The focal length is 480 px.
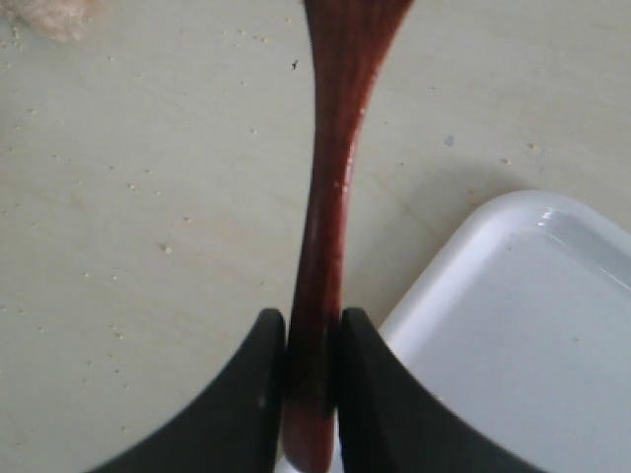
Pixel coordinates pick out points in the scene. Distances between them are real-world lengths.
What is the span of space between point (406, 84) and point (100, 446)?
232mm

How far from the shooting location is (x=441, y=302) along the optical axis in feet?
0.688

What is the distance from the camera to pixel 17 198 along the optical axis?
0.826 feet

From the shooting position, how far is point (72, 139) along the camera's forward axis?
24.4 cm

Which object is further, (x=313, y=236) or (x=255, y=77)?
(x=255, y=77)

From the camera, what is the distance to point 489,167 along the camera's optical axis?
20.6 cm

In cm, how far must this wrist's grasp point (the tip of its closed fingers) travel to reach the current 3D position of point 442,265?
10.2

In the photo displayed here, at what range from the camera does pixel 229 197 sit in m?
0.229

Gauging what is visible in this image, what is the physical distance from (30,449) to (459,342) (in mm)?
227

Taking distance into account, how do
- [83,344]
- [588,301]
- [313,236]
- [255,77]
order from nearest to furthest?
[313,236]
[588,301]
[255,77]
[83,344]

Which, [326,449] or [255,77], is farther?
[255,77]

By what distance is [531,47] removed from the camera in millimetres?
201

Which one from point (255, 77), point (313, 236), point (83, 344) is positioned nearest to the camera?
point (313, 236)

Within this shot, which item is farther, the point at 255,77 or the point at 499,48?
the point at 255,77

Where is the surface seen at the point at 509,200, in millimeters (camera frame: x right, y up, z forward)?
(80, 6, 198)

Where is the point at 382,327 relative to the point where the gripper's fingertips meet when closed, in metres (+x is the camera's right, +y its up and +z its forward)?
(0.031, -0.017, 0.094)

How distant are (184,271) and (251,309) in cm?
3.8

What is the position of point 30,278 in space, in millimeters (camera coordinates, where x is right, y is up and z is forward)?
(-145, -32, 252)

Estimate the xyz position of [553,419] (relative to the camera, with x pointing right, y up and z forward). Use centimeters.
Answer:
(10.0, -8.5, 20.4)

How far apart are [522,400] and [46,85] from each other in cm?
26.7

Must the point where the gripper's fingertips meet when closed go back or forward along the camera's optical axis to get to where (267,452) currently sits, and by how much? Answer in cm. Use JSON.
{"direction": "back", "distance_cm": 4.3}

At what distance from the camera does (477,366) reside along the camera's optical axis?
210 mm

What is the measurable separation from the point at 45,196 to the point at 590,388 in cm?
26.6

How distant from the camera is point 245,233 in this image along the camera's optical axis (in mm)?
228

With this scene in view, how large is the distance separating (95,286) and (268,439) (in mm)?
197

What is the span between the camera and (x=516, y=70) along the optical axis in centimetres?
20.3

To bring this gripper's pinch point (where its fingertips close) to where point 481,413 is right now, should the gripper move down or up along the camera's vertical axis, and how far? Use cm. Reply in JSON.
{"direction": "down", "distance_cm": 5.3}
